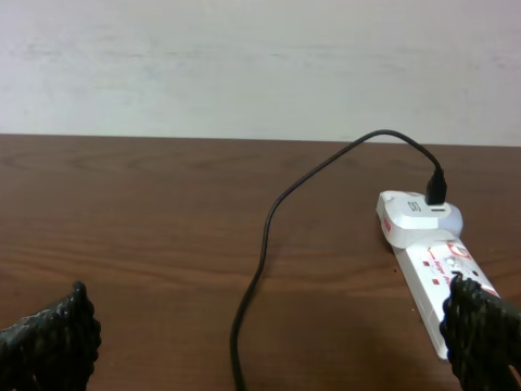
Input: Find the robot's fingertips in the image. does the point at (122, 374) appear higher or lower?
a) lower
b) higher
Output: a
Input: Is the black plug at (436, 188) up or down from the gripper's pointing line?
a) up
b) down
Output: b
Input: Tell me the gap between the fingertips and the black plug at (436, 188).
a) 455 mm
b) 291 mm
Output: b
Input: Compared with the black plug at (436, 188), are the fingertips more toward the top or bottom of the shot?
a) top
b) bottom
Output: b
